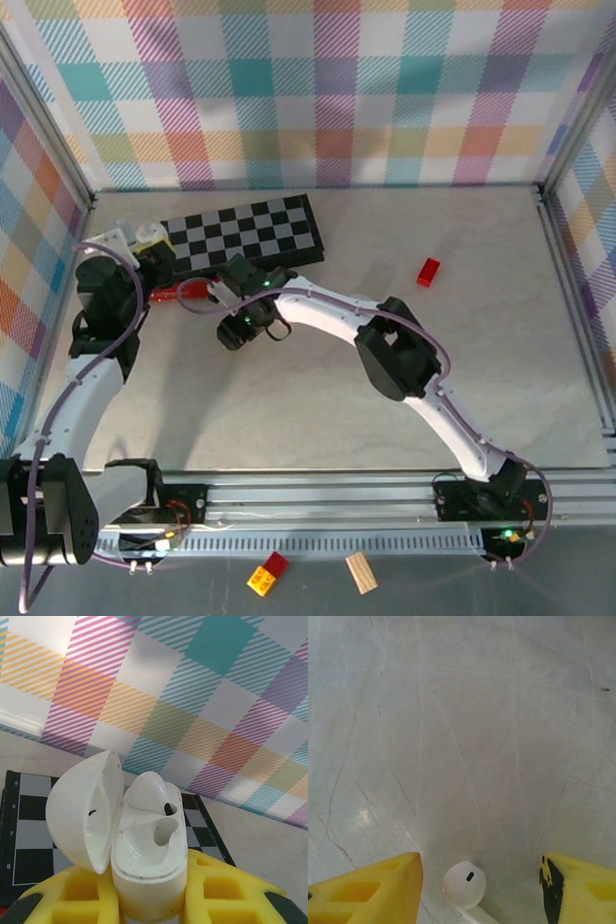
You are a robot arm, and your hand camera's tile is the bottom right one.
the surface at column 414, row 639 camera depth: 105 mm
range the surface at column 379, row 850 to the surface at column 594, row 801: 89 mm
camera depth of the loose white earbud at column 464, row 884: 95 mm
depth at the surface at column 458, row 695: 100 mm
